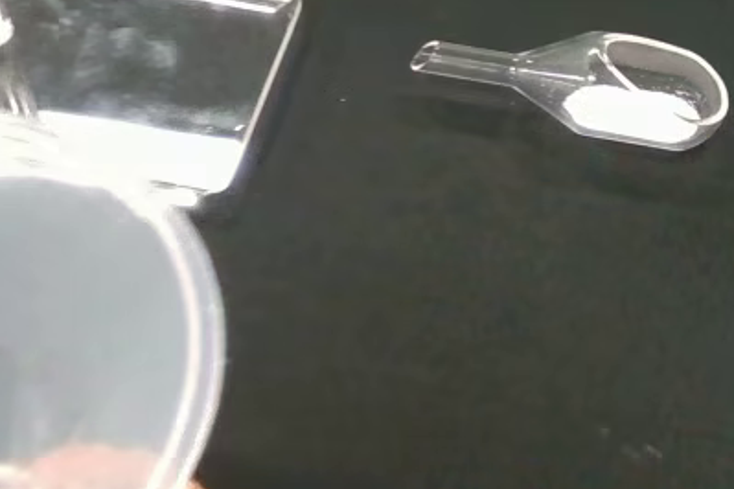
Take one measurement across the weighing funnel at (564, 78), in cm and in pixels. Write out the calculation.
Physical size ~ 10.8 cm
Opposite edges: (418, 53), (728, 106)
Size in the image = sqrt((728 - 418)**2 + (106 - 53)**2) = 314 px
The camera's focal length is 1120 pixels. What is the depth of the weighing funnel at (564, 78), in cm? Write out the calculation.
Distance = focal length * physical size / size in the image = 1120 * 10.8 / 314 = 38.5 cm
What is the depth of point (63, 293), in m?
0.180
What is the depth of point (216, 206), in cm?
36.0
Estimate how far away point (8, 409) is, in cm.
19.2
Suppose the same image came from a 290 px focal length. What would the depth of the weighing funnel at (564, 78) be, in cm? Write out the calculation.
Distance = focal length * physical size / size in the image = 290 * 10.8 / 314 = 10.0 cm
